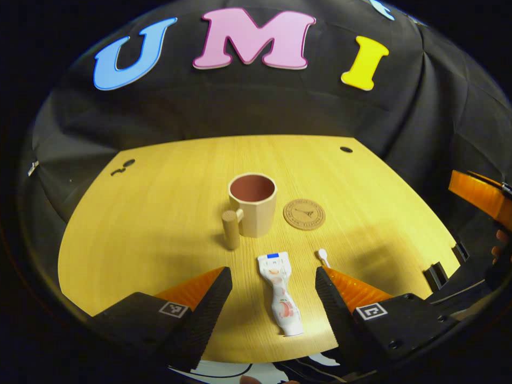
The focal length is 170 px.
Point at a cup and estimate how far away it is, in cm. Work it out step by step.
Location: (249, 217)
Edge pixels: (230, 208), (273, 216)
Size in the image = √((273 − 230)² + (216 − 208)²) = 44 px
Physical size ≈ 7.0 cm
Distance from the camera = focal length × physical size ÷ size in the image = 170 × 7.0 ÷ 44 = 27.0 cm
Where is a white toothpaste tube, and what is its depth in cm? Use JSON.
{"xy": [275, 266], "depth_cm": 25.3}
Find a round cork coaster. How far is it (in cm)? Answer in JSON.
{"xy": [304, 213], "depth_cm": 35.8}
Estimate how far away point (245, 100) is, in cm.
48.5
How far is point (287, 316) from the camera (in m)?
0.18
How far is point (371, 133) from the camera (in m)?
0.68
